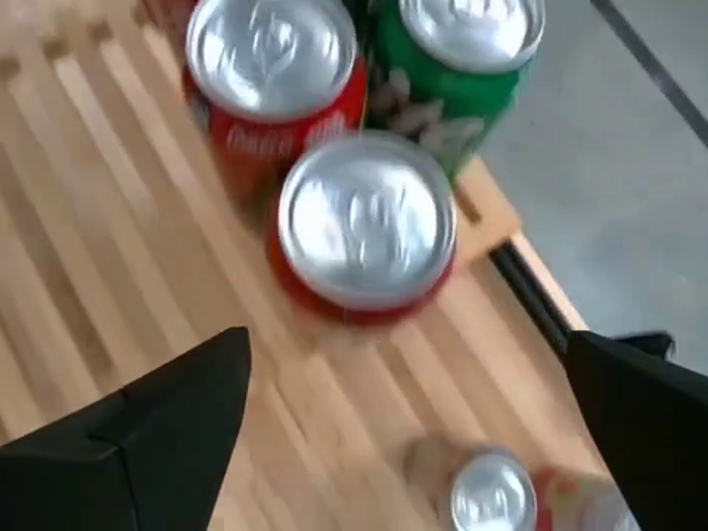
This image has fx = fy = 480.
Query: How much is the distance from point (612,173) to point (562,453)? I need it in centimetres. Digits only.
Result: 131.9
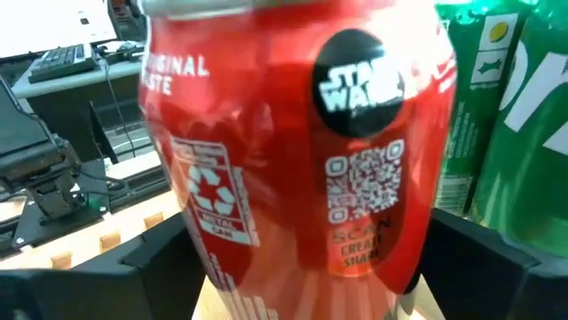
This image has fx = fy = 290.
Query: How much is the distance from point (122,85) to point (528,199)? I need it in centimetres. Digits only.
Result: 88.9
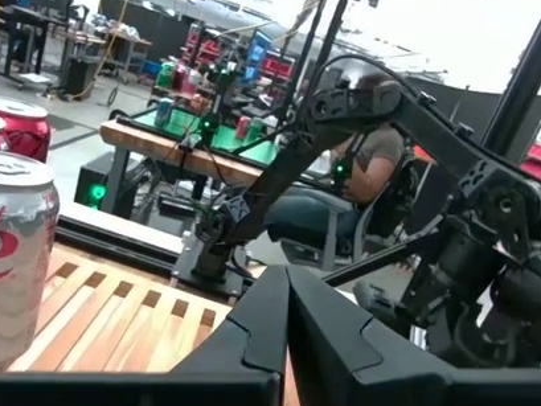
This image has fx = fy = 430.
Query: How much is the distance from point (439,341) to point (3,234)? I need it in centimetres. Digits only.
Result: 43.3
